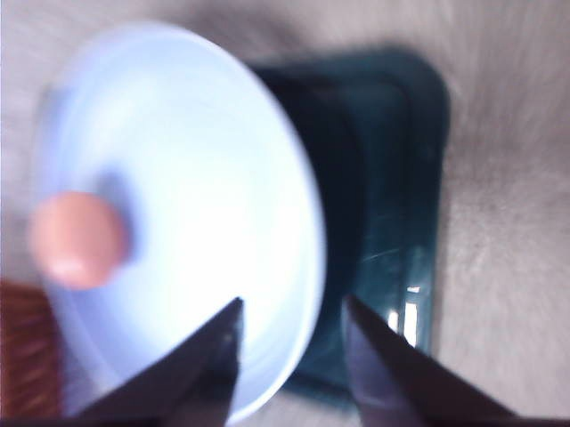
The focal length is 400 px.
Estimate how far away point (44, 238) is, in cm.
22.8
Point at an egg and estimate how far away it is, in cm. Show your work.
Location: (76, 236)
Edges: (77, 192), (77, 289)
Apparent span = 289 − 192 = 97 px
True span ≈ 5.6 cm
Distance = focal length × true span / apparent span = 400 × 5.6 / 97 = 23.1 cm
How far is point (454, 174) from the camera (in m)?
0.159
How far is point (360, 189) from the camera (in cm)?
17.6
